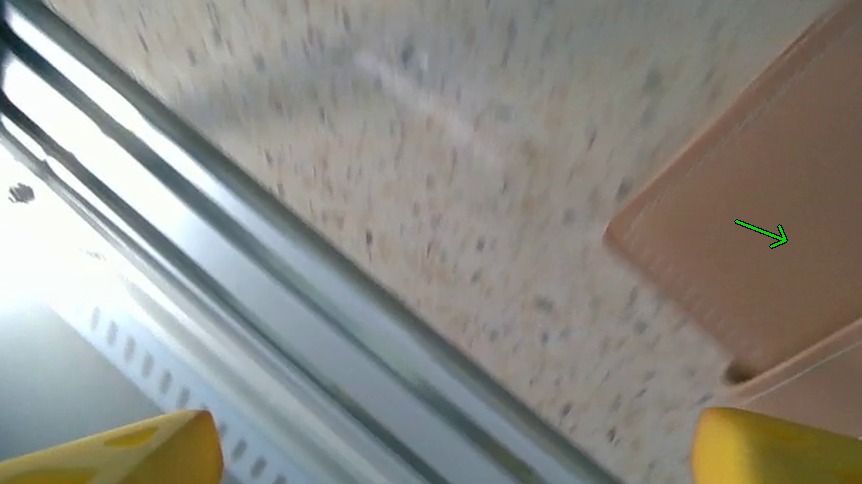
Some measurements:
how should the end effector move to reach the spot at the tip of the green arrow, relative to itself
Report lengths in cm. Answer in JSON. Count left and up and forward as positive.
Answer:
{"left_cm": -7.0, "up_cm": 1.9, "forward_cm": 3.6}
